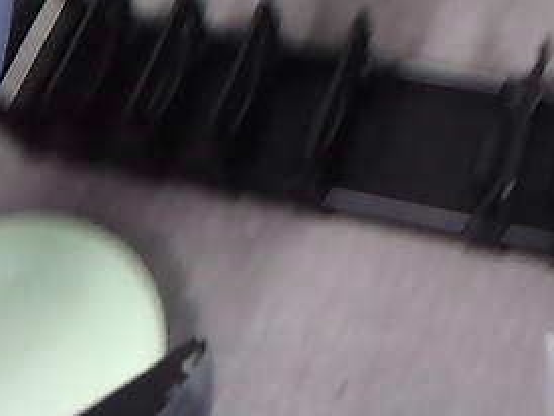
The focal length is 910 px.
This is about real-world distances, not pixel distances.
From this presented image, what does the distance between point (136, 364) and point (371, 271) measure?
0.150m

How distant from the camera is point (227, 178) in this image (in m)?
0.581

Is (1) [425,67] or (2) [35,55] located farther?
(2) [35,55]

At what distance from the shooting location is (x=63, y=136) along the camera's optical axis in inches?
24.38

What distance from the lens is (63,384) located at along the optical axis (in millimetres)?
571

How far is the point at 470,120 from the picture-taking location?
57.2 cm

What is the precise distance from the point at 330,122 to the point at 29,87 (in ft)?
0.660

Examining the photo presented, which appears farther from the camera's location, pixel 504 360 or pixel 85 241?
pixel 85 241

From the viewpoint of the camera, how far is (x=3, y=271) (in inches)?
24.11

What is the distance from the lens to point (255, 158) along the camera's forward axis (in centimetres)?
59.7

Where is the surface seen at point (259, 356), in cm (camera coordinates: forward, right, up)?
(54.8, -1.0, -8.8)

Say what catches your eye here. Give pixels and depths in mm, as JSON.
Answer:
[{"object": "rack", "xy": [328, 124], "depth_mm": 568}]

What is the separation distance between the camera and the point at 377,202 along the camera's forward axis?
0.554m

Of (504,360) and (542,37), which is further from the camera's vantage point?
(542,37)

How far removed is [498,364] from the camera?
1.672 ft

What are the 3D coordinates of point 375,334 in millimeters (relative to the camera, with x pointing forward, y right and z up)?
(536, 58, -75)

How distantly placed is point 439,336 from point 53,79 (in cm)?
29.0
